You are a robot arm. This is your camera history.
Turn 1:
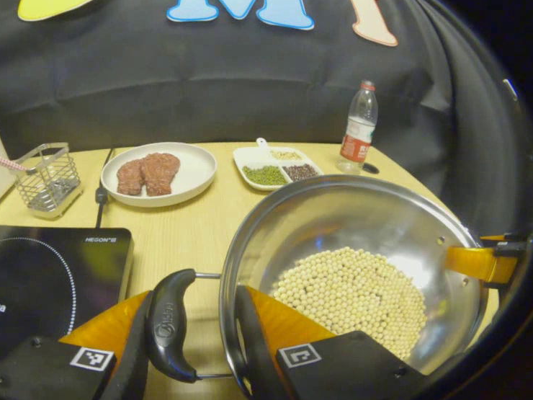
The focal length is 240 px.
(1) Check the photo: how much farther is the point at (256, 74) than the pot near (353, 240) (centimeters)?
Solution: 22.6 cm.
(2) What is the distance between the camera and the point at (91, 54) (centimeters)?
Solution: 30.9 cm.
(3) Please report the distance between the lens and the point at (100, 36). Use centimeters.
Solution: 29.1 cm.
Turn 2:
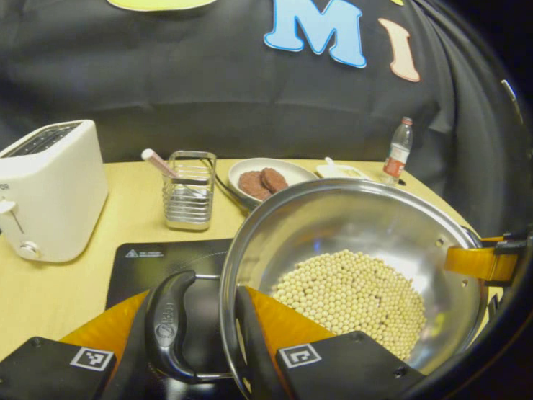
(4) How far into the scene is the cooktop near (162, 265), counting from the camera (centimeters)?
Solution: 23.0 cm.
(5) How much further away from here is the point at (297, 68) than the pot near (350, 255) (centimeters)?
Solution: 30.0 cm.
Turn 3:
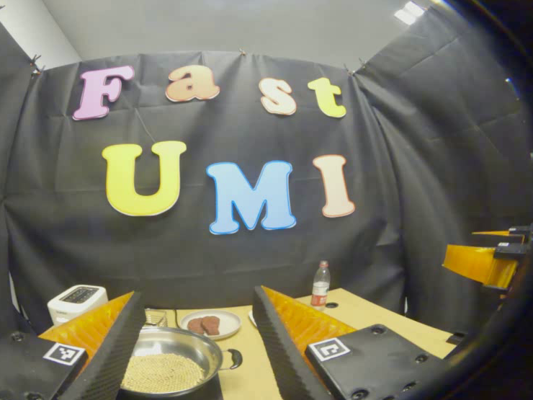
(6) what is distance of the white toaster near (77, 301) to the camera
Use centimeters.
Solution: 43.3 cm.
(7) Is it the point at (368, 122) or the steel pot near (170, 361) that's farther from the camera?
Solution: The point at (368, 122).
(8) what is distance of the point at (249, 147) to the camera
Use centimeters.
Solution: 102.5 cm.
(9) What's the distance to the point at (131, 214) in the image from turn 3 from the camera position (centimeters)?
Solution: 79.4 cm.
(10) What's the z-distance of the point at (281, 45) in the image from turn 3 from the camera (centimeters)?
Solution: 220.5 cm.
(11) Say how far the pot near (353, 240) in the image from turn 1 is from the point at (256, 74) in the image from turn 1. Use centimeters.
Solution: 46.9 cm.
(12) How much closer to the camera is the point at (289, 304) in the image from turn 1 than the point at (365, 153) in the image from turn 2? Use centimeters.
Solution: 61.0 cm.
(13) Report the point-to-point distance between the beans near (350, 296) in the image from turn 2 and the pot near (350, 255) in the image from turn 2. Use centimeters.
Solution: 6.0 cm.
